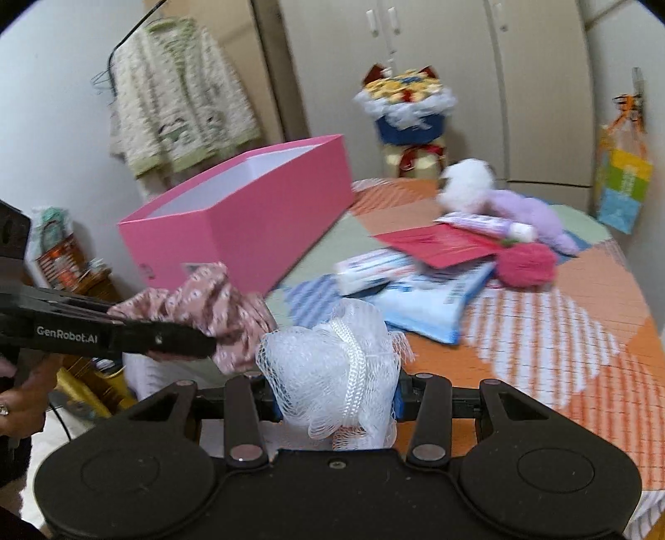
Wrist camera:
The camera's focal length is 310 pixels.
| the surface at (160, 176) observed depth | 93.3 centimeters |
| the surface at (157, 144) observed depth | 83.3 centimeters |
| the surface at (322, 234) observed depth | 40.2 centimeters |
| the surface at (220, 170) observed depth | 47.0 centimeters |
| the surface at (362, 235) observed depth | 39.1 centimeters |
